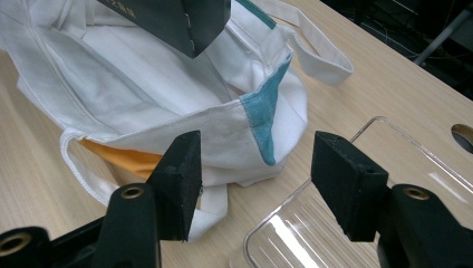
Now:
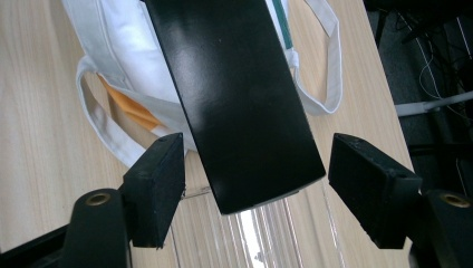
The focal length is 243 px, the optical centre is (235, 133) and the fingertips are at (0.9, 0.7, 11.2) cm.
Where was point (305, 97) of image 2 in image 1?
[318, 62]
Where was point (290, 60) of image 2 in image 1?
[283, 33]
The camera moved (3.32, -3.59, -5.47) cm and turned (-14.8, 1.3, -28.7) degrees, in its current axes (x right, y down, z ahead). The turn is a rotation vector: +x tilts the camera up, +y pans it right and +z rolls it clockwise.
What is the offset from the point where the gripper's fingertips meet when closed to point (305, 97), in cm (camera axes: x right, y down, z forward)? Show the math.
Same point in image 1: (318, 62)
Lens distortion: small
Corrected for the turn = (318, 62) rotated by (14.8, -1.3, 28.7) degrees = (361, 45)
Shift in x = 361 - 305 = 56 px
Pixels from centre = 361 - 235 = 126 px
Depth = (focal length * move right - pixels from centre * move ahead) / shift = (243 * 3.32 - 126 * (-5.47)) / 56 = (806.76 - (-689.22)) / 56 = 1495.98 / 56 = 26.7 cm
Right of the camera = (x - centre x) * depth / focal length = (305 - 235) * 26.7 / 243 = 7.7 cm
Down from the camera = (y - centre y) * depth / focal length = (97 - 133) * 26.7 / 243 = -4.0 cm
From the fingertips = (right, down, depth) - fingertips = (7.7, -4.0, 26.7) - (0.9, 0.7, 11.2) = (6.8, -4.7, 15.5) cm
Between the fingers? no
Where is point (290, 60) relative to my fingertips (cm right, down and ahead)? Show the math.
Same point in image 1: (283, 33)
Lens distortion: small
Corrected for the turn = (283, 33) rotated by (14.8, -1.3, 28.7) degrees = (348, -6)
Shift in y = -6 - 60 = -66 px
Pixels from centre = -6 - 133 = -139 px
Depth = (focal length * move down - pixels from centre * move ahead) / shift = (243 * (-3.59) - (-139) * (-5.47)) / (-66) = (-872.37 - 760.33) / (-66) = -1632.7 / (-66) = 24.7 cm
Right of the camera = (x - centre x) * depth / focal length = (290 - 235) * 24.7 / 243 = 5.6 cm
Down from the camera = (y - centre y) * depth / focal length = (60 - 133) * 24.7 / 243 = -7.4 cm
From the fingertips = (right, down, depth) - fingertips = (5.6, -7.4, 24.7) - (0.9, 0.7, 11.2) = (4.7, -8.1, 13.5) cm
Between the fingers? no
